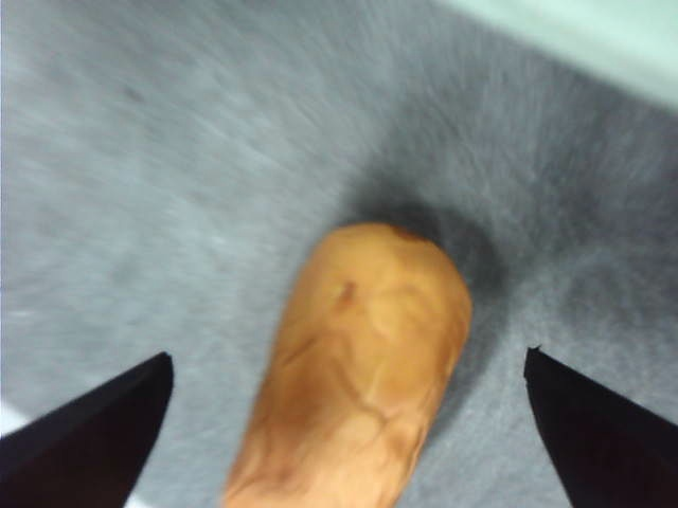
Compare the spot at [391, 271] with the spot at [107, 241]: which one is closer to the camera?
spot at [391, 271]
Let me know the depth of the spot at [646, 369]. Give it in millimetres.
137
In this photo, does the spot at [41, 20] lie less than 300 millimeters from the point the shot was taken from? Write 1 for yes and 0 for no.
1
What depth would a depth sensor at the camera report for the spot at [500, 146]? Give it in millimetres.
137
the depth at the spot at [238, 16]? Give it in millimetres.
150
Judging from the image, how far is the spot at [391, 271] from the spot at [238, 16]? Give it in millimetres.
97
